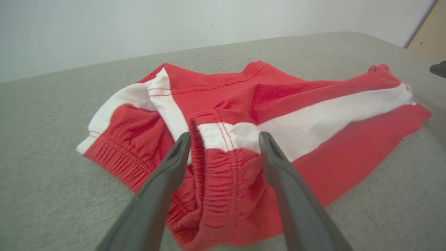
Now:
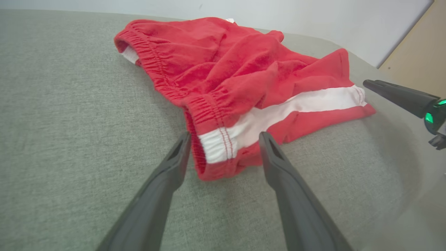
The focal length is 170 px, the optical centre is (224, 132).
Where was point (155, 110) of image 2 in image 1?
hidden
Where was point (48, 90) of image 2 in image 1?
[87, 199]
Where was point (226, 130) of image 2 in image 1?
moved
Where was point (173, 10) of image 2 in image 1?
[186, 38]
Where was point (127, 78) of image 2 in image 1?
hidden
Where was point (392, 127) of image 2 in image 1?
out of view
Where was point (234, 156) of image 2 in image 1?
moved
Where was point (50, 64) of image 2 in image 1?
[82, 158]
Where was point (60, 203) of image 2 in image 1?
out of view
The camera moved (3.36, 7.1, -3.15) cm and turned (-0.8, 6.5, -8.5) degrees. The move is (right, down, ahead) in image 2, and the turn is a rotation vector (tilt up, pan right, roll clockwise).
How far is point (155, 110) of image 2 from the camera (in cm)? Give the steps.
Same point in image 1: hidden, so can't triangulate
Estimated depth ≈ 16.0 cm
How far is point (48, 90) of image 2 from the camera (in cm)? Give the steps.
Same point in image 1: (87, 199)
Lens distortion: too large to triangulate
Estimated depth ≈ 14.4 cm
